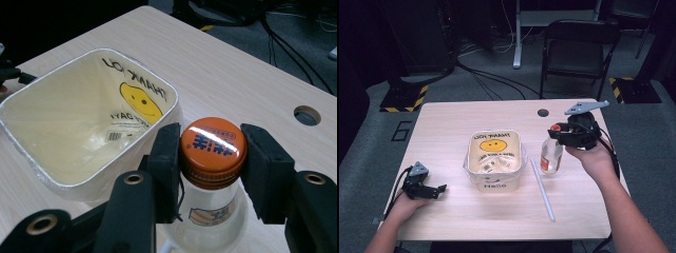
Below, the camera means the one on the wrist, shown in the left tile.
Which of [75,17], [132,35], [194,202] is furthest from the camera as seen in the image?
[75,17]

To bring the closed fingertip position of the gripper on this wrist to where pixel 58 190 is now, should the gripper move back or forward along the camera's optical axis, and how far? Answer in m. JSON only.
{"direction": "forward", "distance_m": 0.097}

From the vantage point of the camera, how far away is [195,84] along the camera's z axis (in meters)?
0.47

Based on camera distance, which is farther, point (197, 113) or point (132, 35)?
point (132, 35)

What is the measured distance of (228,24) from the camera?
1668 millimetres

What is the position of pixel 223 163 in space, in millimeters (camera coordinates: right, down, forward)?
(20, 14, 82)

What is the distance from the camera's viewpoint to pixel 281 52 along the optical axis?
146.5 centimetres

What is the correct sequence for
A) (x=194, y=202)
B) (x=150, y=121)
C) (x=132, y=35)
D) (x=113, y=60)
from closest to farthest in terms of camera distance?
(x=194, y=202), (x=113, y=60), (x=150, y=121), (x=132, y=35)

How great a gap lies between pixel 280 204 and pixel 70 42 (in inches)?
24.62

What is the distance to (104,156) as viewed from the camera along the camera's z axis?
0.38m

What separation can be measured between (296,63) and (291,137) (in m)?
1.25

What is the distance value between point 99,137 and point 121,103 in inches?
2.69

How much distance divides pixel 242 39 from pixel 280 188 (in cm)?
170.2

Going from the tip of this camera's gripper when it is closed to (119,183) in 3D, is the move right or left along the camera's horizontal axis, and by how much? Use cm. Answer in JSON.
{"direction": "left", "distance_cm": 3.4}

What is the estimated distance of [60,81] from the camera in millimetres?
310

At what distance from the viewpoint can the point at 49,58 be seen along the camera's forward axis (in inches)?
21.75

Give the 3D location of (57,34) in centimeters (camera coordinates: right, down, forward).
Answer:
(-56.6, -47.3, 122.6)

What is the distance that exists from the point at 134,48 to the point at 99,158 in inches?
11.66

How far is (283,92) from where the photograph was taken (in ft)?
1.45

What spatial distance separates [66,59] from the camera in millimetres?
546

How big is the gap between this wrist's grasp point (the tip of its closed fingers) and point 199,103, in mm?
334

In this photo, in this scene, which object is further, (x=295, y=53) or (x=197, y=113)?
(x=295, y=53)

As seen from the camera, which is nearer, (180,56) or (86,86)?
(86,86)

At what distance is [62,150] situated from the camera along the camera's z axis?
1.103ft

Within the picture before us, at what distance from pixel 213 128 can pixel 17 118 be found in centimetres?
26.8

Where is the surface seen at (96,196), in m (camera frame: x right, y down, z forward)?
(-0.069, 0.068, 0.228)

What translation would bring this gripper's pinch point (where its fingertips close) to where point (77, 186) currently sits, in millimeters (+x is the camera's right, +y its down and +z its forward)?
(-97, 45, 94)
